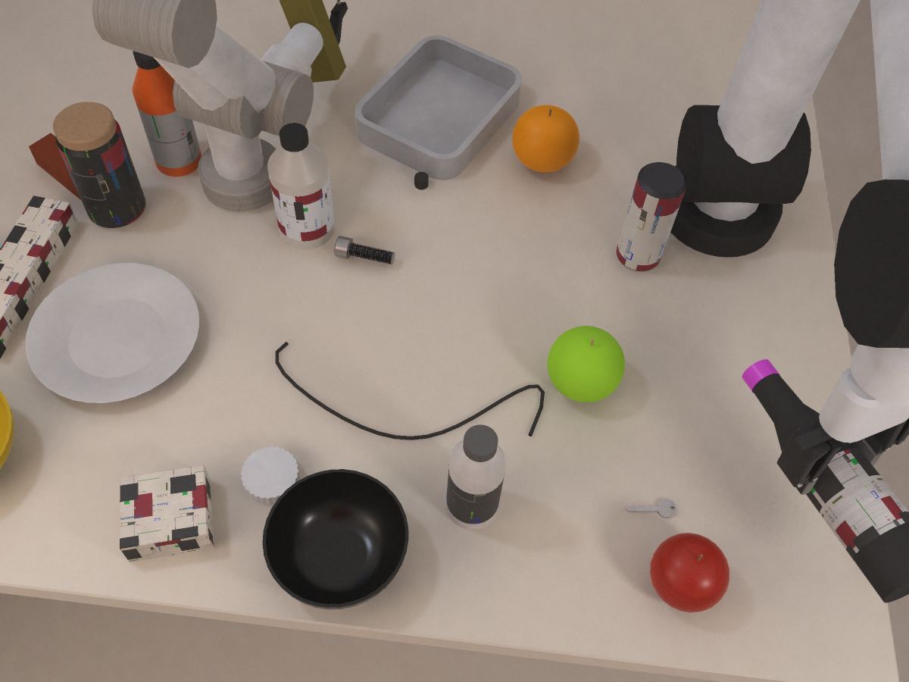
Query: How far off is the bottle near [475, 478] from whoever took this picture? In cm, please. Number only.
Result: 82.4
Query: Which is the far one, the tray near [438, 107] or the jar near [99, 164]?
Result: tray
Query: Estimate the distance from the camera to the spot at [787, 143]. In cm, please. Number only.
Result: 101.3
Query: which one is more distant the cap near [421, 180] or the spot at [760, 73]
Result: cap near [421, 180]
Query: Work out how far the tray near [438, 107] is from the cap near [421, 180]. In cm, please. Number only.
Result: 14.3
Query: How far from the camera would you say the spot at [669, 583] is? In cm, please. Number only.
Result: 83.7
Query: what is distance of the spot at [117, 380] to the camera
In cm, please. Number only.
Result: 98.0
